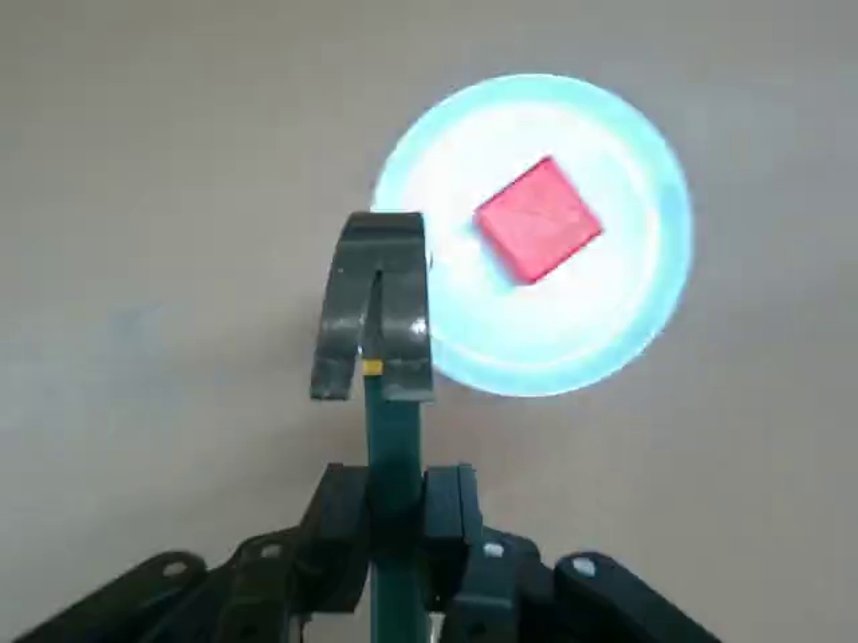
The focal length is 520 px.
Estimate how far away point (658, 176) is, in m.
0.304
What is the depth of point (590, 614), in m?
0.091
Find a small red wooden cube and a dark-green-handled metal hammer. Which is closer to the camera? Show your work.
Small red wooden cube: pixel (539, 221), depth: about 26.8 cm
Dark-green-handled metal hammer: pixel (396, 449), depth: about 12.0 cm
Depths: 12.0 < 26.8
Answer: dark-green-handled metal hammer
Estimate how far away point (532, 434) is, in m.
0.327
